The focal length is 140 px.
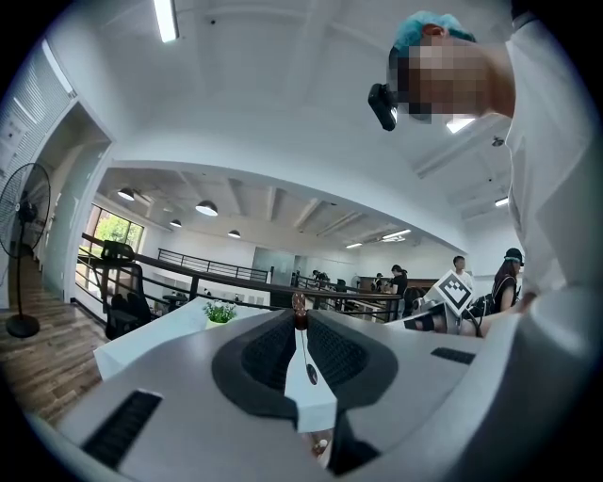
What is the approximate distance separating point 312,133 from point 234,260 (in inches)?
223.58

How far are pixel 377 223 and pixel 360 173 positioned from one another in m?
3.606

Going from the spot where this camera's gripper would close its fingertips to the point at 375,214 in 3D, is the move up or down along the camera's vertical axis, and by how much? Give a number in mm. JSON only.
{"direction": "up", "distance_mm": 448}

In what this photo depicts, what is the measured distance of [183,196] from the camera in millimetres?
4474

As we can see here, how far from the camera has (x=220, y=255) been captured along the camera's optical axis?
5.762 metres

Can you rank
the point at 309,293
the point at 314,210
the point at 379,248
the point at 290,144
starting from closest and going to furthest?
1. the point at 309,293
2. the point at 290,144
3. the point at 314,210
4. the point at 379,248

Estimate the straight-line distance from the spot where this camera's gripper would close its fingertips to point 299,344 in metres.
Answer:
0.791

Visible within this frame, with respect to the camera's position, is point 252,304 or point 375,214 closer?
point 252,304

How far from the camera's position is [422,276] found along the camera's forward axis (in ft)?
13.149

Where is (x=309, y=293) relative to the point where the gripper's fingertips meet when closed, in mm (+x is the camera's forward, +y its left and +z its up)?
(1347, -82, -506)

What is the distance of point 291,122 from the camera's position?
1.798 metres

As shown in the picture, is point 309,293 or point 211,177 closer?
point 309,293

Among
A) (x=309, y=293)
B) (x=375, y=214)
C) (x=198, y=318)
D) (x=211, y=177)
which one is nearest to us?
(x=198, y=318)

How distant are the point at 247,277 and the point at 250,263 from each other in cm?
63.3

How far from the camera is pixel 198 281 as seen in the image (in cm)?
122.3

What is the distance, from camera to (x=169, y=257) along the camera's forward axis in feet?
16.285

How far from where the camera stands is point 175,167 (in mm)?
1339

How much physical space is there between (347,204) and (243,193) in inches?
166.05

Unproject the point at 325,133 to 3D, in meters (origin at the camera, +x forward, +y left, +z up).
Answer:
(1.927, -0.388, 1.708)

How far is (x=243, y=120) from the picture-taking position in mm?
1611

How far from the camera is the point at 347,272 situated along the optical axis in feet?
20.467

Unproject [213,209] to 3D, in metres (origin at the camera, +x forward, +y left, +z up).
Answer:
(2.811, 1.924, 0.690)

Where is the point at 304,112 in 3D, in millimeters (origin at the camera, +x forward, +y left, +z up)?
(1878, -63, 2120)

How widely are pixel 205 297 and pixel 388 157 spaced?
3.506 metres

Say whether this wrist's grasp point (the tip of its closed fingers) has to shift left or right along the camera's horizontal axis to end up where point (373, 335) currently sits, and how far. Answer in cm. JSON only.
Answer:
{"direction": "right", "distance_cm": 3.1}

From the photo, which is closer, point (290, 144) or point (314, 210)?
point (290, 144)

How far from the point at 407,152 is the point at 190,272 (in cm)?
396.6
